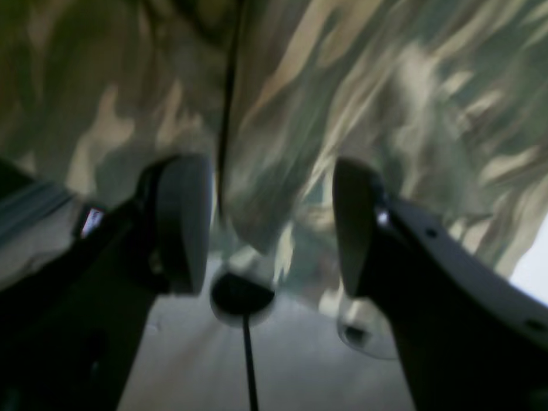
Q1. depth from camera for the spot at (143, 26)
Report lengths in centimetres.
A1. 14.8 cm

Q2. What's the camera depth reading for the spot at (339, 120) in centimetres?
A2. 16.1 cm

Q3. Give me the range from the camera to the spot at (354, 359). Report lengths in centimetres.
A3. 120.3 cm

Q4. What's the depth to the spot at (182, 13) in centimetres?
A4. 14.7 cm

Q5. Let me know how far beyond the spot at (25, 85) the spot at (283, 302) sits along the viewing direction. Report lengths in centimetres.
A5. 91.5 cm

